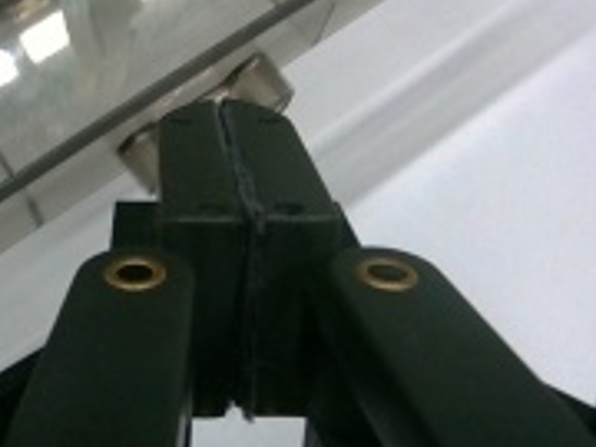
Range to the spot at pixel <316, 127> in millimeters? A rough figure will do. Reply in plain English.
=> About 192 millimetres.
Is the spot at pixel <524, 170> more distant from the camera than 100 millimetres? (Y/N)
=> Y.
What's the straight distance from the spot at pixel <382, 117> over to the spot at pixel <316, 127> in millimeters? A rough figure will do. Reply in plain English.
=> I get 18 millimetres.
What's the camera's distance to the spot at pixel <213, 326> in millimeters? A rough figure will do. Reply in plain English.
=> It's 87 millimetres away.
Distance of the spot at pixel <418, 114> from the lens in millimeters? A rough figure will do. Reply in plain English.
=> Somewhere near 199 millimetres.
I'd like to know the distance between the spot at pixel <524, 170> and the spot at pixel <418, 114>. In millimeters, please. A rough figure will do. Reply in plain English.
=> ~30 millimetres
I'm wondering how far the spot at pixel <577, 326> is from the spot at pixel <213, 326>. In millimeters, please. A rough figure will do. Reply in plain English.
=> About 127 millimetres.
